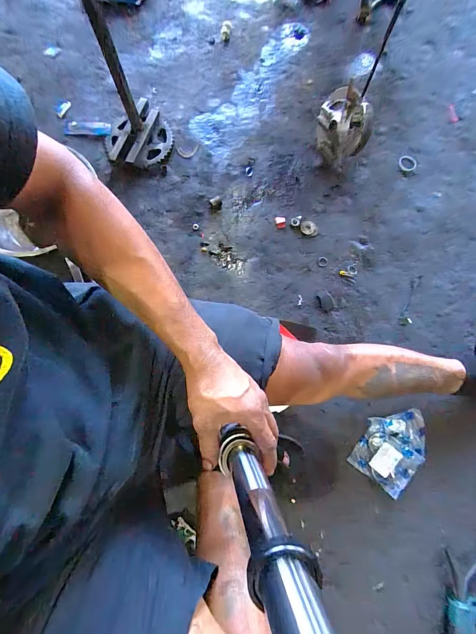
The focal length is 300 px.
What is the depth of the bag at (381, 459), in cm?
63.6
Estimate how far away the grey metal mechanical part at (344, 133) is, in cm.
72.9
